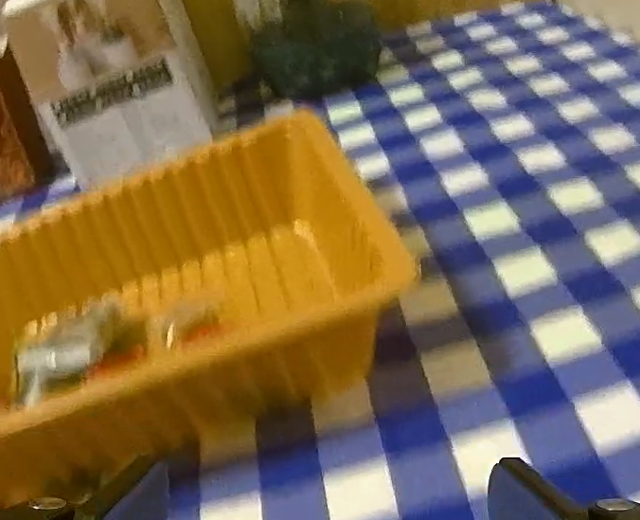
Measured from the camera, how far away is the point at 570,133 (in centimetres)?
47.8

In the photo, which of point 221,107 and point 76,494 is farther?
point 221,107

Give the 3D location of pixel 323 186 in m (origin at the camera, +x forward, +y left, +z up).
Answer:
(0.402, -0.002, 0.042)

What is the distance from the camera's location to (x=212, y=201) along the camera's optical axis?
45.0 centimetres

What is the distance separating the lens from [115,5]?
54.1 cm

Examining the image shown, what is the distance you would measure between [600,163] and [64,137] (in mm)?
444

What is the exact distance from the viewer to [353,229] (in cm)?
34.3

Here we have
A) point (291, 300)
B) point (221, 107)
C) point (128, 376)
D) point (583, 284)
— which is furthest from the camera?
point (221, 107)

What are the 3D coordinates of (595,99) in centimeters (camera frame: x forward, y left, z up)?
(51.2, -21.2, 12.6)

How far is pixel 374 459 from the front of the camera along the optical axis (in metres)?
0.289

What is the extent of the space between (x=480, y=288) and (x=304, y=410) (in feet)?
0.375

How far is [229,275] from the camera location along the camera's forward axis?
17.21 inches

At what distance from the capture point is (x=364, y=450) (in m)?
0.296

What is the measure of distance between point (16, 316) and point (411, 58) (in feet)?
1.441

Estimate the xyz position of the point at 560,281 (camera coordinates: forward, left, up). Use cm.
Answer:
(35.1, -12.4, -1.0)

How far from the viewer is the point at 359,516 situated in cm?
26.7

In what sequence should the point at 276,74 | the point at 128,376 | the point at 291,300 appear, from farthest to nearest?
the point at 276,74, the point at 291,300, the point at 128,376

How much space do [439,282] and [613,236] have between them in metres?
0.102

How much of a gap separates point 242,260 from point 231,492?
7.16 inches

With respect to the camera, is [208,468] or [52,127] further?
[52,127]

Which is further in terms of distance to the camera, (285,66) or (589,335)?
(285,66)

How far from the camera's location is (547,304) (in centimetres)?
34.2

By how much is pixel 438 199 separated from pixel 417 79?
21.8cm
